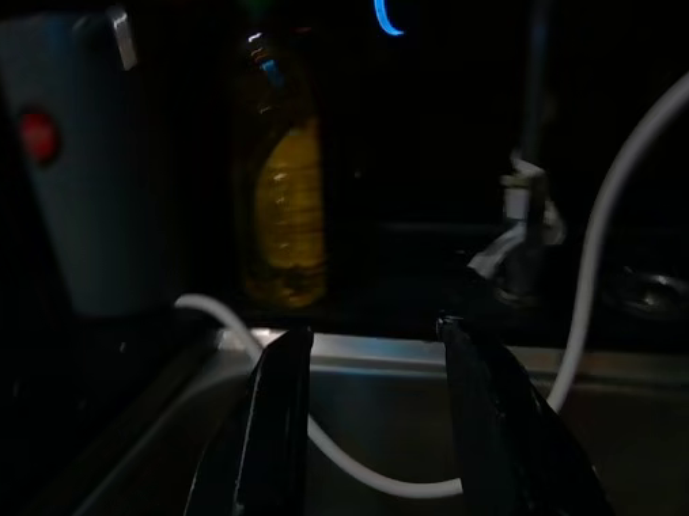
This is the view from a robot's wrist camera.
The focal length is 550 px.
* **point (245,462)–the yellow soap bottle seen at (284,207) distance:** 409 mm
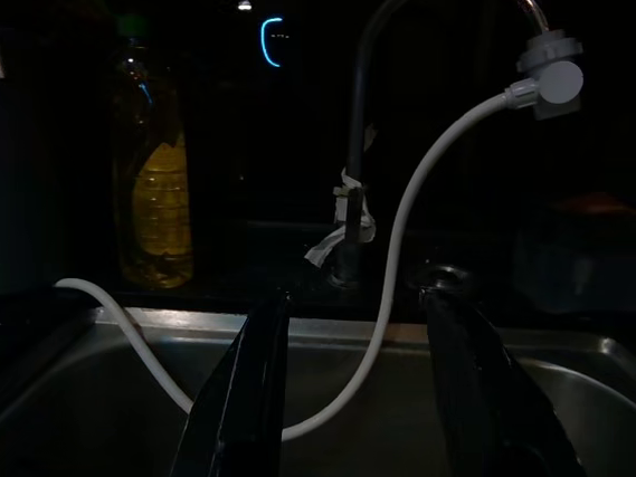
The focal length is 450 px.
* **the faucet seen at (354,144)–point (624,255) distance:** 279 mm
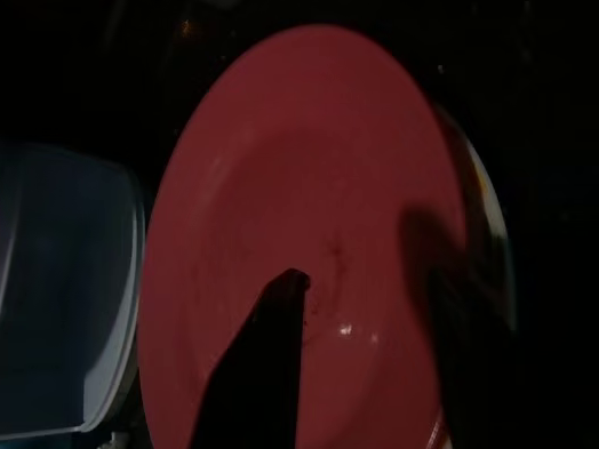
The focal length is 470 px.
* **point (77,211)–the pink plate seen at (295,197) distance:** 205 mm
